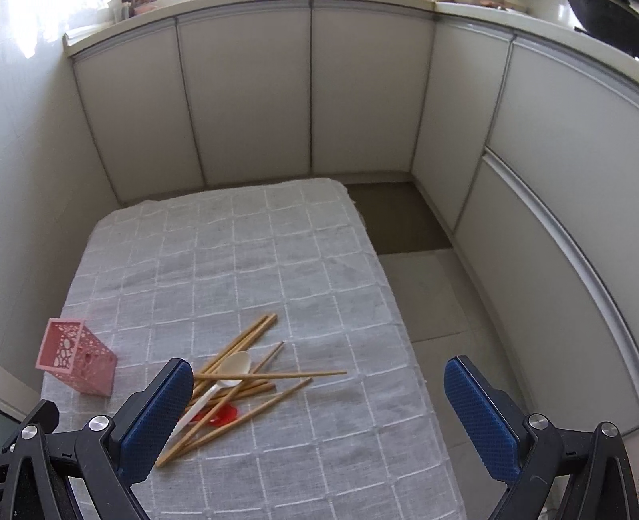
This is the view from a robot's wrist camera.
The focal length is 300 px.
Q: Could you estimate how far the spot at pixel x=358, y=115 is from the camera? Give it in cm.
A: 87.1 cm.
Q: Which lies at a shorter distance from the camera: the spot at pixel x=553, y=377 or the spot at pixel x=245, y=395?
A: The spot at pixel x=245, y=395.
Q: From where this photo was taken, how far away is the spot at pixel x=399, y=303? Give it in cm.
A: 79.9 cm.
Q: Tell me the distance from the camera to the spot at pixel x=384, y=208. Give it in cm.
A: 105.8 cm.
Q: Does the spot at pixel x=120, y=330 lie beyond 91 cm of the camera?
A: No.
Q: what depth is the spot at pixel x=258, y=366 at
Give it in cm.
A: 34.8 cm.
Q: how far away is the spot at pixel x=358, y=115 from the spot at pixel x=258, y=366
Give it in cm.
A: 83.8 cm.
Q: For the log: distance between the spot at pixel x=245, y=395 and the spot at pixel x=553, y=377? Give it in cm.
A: 59.1 cm.
